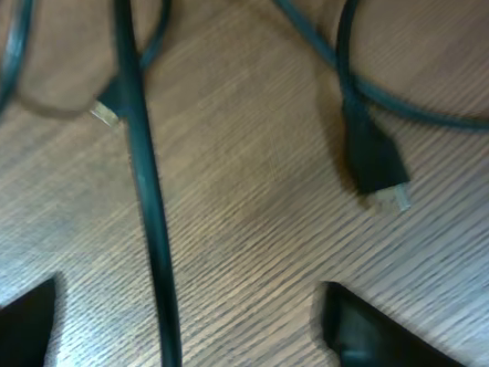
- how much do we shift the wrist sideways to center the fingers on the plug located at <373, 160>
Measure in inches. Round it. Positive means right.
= 3
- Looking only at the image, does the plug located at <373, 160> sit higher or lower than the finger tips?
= higher
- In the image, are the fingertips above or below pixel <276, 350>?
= above
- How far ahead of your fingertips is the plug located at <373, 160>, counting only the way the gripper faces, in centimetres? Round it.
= 7
